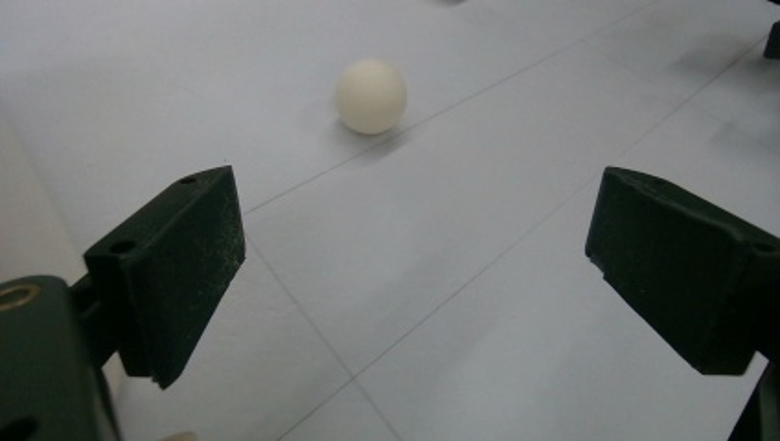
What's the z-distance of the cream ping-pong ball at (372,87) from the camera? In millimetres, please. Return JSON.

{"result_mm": 206}

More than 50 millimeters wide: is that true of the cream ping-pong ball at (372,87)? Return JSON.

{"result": false}

